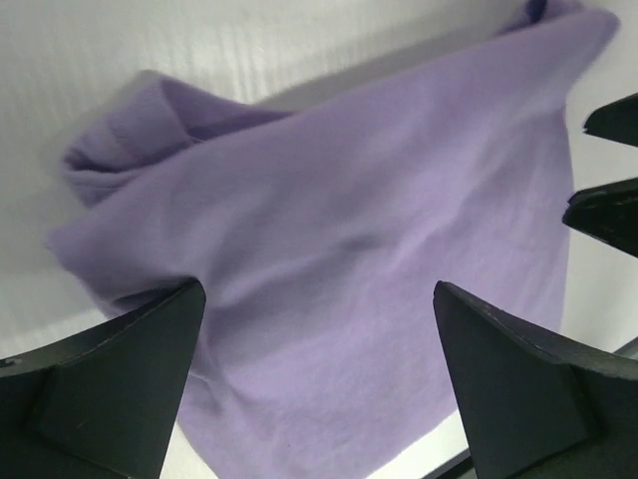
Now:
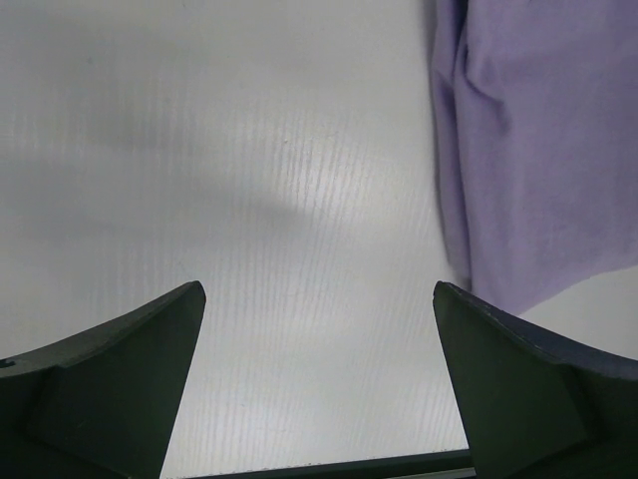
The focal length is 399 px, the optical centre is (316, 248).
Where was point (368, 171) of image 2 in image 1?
hidden
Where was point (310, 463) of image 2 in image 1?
out of view
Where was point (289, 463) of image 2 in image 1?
out of view
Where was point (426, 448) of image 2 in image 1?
out of view
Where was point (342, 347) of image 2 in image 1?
out of view
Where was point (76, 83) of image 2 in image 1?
out of view
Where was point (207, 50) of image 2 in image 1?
out of view
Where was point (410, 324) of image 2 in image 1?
out of view
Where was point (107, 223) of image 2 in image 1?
out of view
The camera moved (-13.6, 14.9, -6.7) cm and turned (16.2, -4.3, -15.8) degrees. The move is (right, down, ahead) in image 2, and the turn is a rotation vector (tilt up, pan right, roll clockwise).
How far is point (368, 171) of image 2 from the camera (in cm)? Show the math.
In image 1: hidden, so can't triangulate
Depth ≈ 22.5 cm
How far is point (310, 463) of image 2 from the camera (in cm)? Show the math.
In image 1: out of view, so can't triangulate
Depth ≈ 26.9 cm
